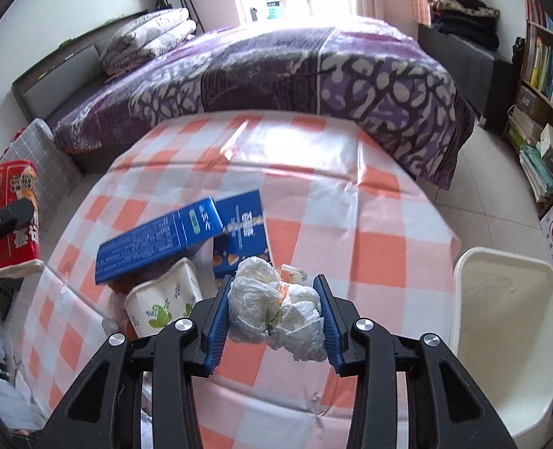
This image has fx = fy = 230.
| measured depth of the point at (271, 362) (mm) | 167 |
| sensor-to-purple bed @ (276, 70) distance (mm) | 375 |
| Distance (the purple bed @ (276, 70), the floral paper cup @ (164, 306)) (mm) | 431 |
